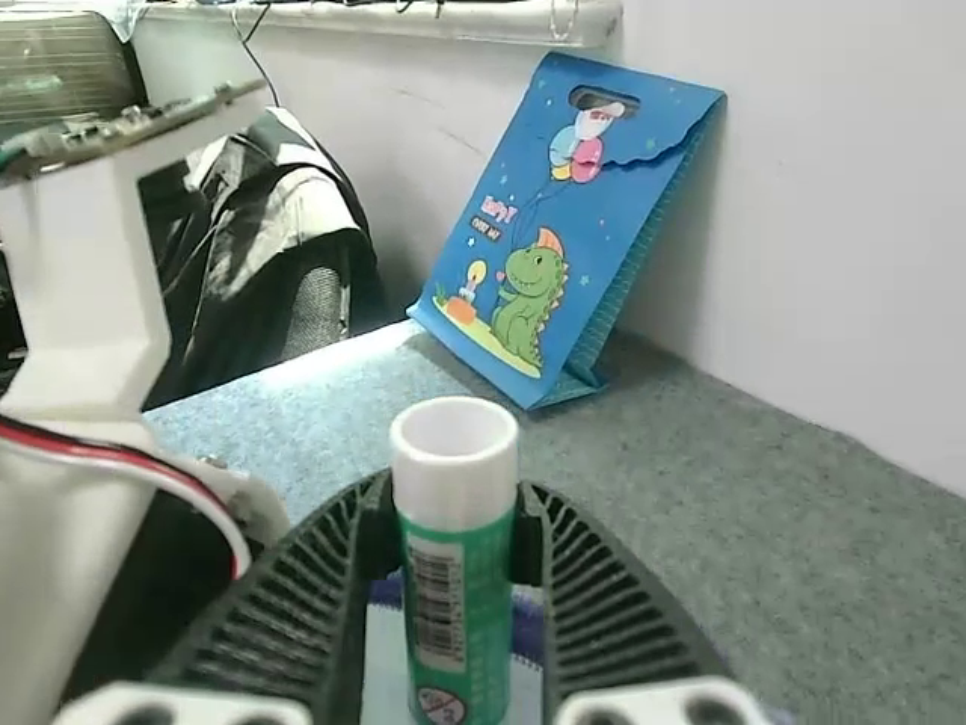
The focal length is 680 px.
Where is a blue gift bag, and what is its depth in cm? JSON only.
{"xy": [581, 227], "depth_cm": 50.0}
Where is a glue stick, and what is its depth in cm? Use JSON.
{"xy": [450, 568], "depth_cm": 11.5}
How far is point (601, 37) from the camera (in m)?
0.513
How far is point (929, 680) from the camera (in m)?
0.326
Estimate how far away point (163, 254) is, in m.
0.780
